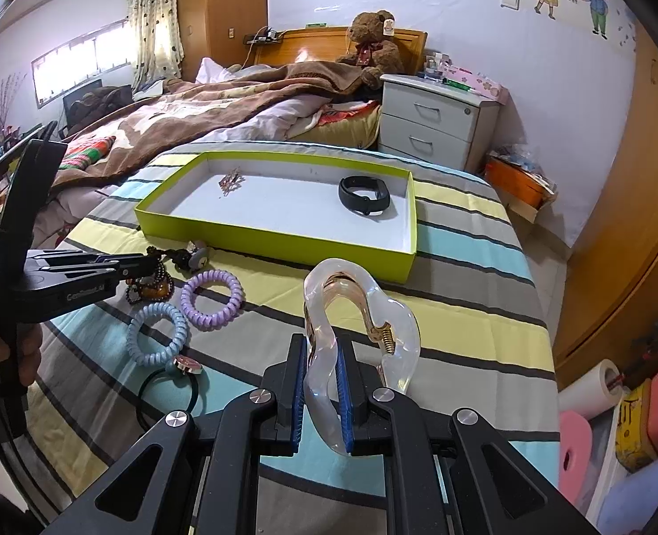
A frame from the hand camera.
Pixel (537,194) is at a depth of 0.871 meters.
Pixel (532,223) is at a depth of 0.906 meters.
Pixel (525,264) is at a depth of 0.242 meters.
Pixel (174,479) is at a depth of 0.040 meters.
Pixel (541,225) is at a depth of 1.075 meters.
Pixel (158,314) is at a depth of 0.183 meters.
